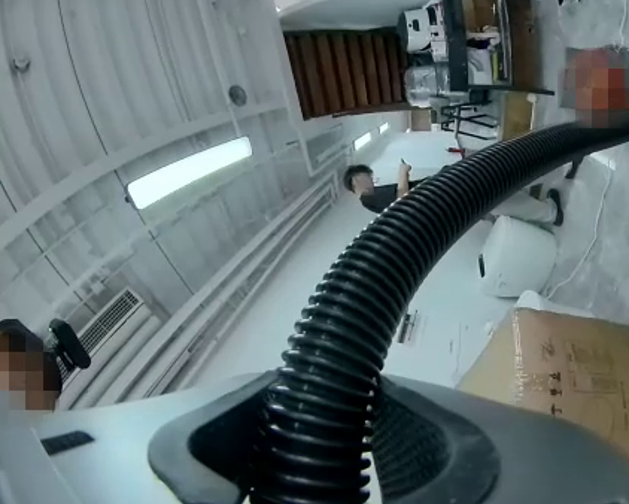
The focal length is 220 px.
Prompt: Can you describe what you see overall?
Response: I see a white-walled room, turned on its side, with a thick black corrugated tube curving across the view. A person in a dark top stands further back, and part of another person's head is at the left edge. There is also a cardboard box, a rounded white object and some furniture with items on it.

Prompt: From this vantage point, how far off is point (346, 166)? Reply in plain English.
Response: The photo places point (346, 166) at a depth of 4.3 meters.

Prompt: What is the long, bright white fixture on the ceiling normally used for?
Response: It is normally used to light up the room.

Prompt: Camera distance of point (307, 216)? Reply in plain English.
Response: The distance between the lens and point (307, 216) is 3.1 meters.

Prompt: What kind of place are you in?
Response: I am indoors, in a workshop-like room with white walls and a ribbed, panelled ceiling.

Prompt: How far does the camera sit from point (306, 225)? Reply in plain English.
Response: Seen from the camera, point (306, 225) lies at a depth of 3.0 meters.

Prompt: what is distance between point (219, 278) and point (282, 412)
Reply in plain English.
Response: Point (219, 278) and point (282, 412) sit about 2.0 meters from each other.

